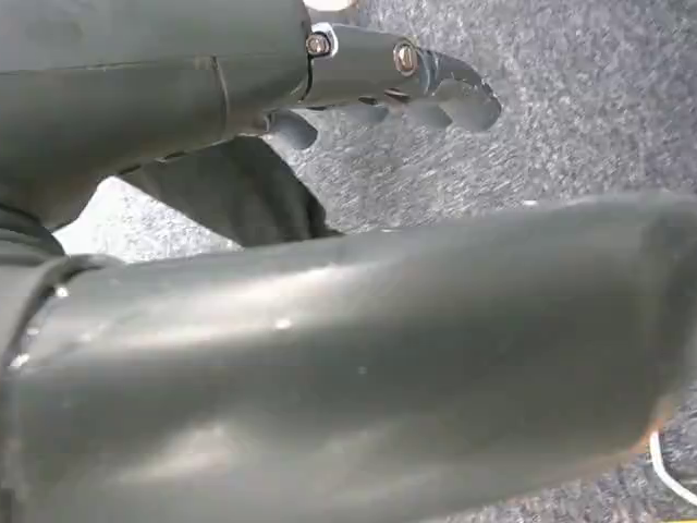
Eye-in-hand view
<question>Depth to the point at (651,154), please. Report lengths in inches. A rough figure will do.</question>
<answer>11 inches.</answer>
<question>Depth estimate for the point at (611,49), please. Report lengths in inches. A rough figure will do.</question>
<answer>11 inches.</answer>
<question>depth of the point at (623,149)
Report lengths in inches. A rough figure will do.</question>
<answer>11 inches.</answer>
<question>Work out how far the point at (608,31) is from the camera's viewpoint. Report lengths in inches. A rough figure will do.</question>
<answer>11 inches.</answer>
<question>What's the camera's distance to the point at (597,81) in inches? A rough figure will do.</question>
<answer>11 inches.</answer>
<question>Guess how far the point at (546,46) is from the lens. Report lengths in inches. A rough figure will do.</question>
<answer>12 inches.</answer>
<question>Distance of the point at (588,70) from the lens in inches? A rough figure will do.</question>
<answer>12 inches.</answer>
